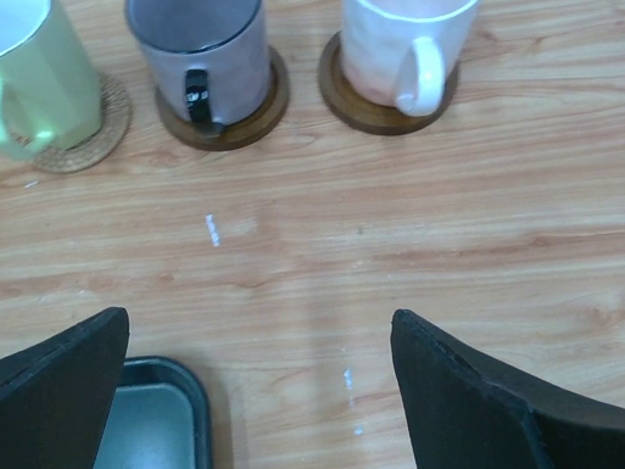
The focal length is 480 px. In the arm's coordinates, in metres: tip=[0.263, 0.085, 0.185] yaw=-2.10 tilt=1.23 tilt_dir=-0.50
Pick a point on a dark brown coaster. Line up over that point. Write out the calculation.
Dark brown coaster: pixel (363, 116)
Spot straight below the gripper: (291, 384)
Gap right in the image ≈ 0.058 m
Gap up in the image ≈ 0.195 m
Image right, in the arm's axes = (cos(yaw), sin(yaw)) = (cos(-2.10), sin(-2.10)) = (-0.505, -0.863)
Image up, in the arm's axes = (-sin(yaw), cos(yaw)) = (0.863, -0.505)
Move = gap right * image right + gap up * image up = 0.058 * (-0.505, -0.863) + 0.195 * (0.863, -0.505) = (0.139, -0.149) m
Target = tip + move = (0.263, 0.085) + (0.139, -0.149) = (0.402, -0.064) m
Length of the move = sqrt(0.139^2 + (-0.149)^2) = 0.204 m
Lined up before moving (within 0.02 m)? 0.204 >= 0.02, so no
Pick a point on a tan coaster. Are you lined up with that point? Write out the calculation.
Tan coaster: pixel (93, 150)
Spot straight below the gripper: (291, 384)
Gap right in the image ≈ -0.154 m
Gap up in the image ≈ 0.181 m
Image right, in the arm's axes = (cos(yaw), sin(yaw)) = (cos(-2.10), sin(-2.10)) = (-0.505, -0.863)
Image up, in the arm's axes = (-sin(yaw), cos(yaw)) = (0.863, -0.505)
Move = gap right * image right + gap up * image up = -0.154 * (-0.505, -0.863) + 0.181 * (0.863, -0.505) = (0.234, 0.041) m
Target = tip + move = (0.263, 0.085) + (0.234, 0.041) = (0.497, 0.126) m
Length of the move = sqrt(0.234^2 + 0.041^2) = 0.238 m
Lined up (within 0.02 m)? 0.238 >= 0.02, so no
